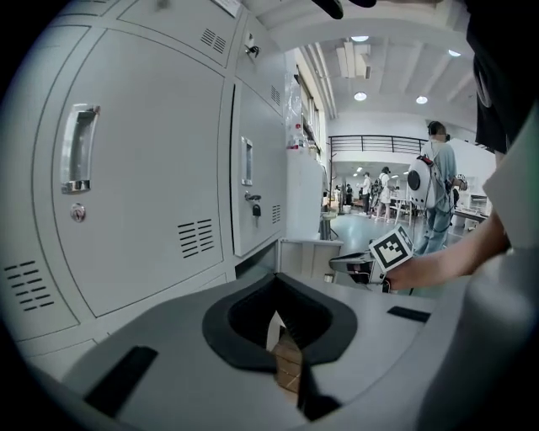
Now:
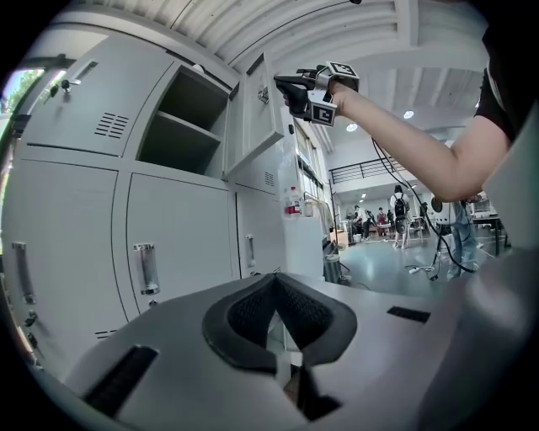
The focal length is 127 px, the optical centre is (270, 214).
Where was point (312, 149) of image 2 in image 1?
[314, 110]
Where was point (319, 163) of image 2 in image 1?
[320, 127]
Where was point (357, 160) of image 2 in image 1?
[359, 132]
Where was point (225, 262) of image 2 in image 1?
[207, 167]
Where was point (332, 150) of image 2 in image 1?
[335, 116]
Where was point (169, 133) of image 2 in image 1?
out of view
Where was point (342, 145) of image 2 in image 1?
[346, 113]
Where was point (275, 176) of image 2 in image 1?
[283, 98]
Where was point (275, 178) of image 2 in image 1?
[282, 101]
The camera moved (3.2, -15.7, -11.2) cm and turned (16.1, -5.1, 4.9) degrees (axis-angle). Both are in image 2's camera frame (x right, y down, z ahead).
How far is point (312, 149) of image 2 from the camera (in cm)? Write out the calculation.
Match in image 1: (314, 110)
Lens distortion: too large to triangulate
Depth ≈ 513.7 cm
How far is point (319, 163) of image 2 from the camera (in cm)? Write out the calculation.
Match in image 1: (320, 127)
Lens distortion: too large to triangulate
Depth ≈ 541.0 cm
